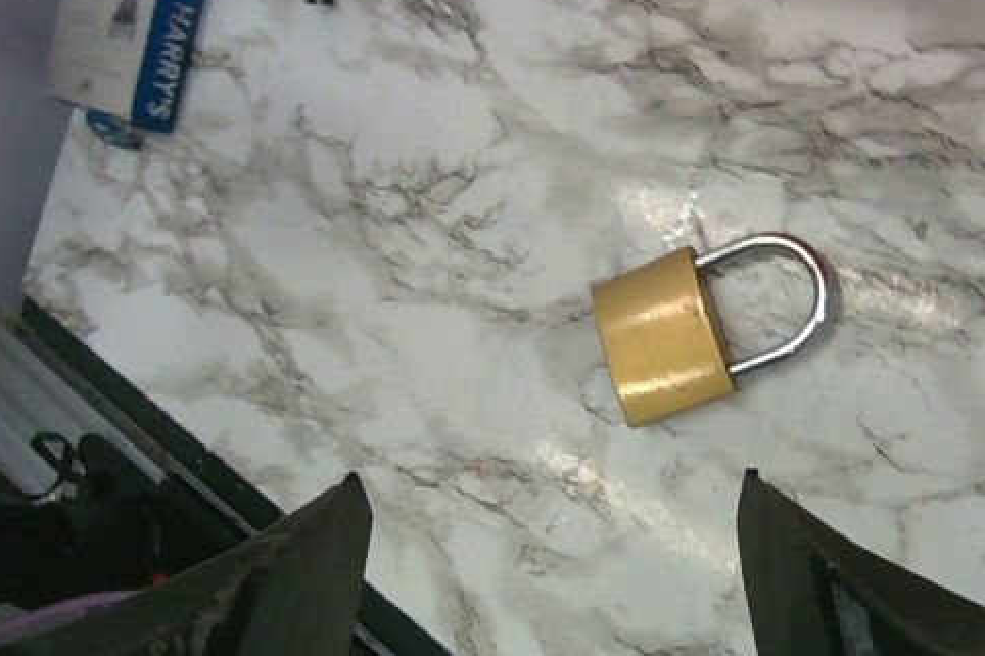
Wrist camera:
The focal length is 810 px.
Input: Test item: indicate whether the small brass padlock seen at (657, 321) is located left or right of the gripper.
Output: right
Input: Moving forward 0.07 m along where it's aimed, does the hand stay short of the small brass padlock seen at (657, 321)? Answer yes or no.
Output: yes
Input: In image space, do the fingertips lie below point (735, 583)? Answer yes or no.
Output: no
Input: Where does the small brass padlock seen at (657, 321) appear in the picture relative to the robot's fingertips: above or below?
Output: above
